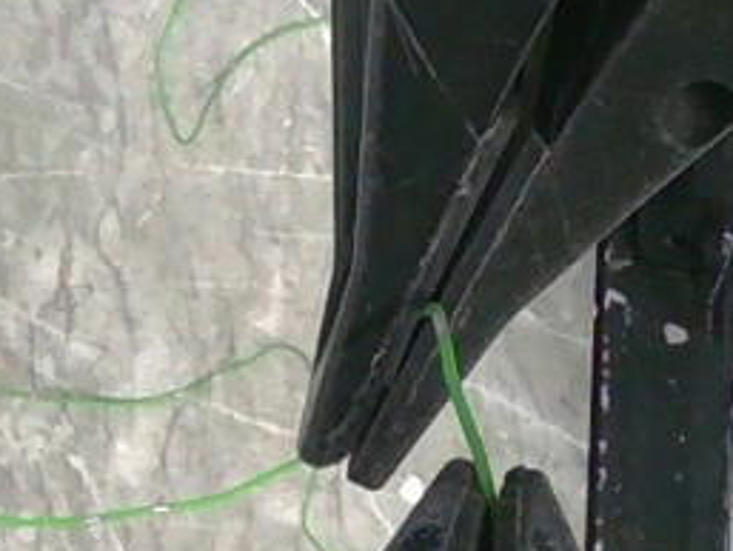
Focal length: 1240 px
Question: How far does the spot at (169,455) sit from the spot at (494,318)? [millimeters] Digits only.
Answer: 307

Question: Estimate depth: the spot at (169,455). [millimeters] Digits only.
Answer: 440

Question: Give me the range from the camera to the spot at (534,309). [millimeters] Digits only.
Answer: 489

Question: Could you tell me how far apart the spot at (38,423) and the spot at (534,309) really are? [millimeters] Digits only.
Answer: 189

